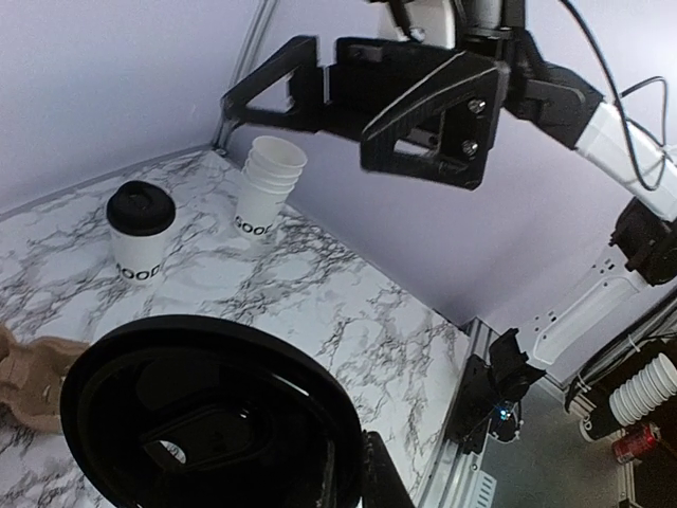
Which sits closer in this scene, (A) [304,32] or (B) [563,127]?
(B) [563,127]

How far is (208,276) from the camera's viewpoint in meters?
0.502

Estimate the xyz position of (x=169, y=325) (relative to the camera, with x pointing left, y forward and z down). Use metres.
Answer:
(0.039, 0.071, 0.014)

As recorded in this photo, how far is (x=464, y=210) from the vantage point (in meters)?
0.646

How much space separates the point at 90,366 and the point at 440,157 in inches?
6.49

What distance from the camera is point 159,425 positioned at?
9.2 centimetres

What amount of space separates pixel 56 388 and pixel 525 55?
0.534 metres

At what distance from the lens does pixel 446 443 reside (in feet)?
1.516

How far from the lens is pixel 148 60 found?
1.617 feet

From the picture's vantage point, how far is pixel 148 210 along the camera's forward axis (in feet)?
1.222

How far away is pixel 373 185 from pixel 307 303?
0.962 feet

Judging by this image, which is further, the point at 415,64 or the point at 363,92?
the point at 363,92

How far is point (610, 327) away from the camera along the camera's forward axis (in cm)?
59.3

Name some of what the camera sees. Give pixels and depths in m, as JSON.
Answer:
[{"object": "lid", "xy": [201, 423], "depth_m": 0.093}]

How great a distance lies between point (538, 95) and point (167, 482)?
30.2 cm

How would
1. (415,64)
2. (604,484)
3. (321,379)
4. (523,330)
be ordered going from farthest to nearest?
(604,484), (523,330), (415,64), (321,379)

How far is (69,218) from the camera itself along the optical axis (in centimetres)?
44.6

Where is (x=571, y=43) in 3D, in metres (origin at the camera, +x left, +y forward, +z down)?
(-0.378, 0.436, -0.362)
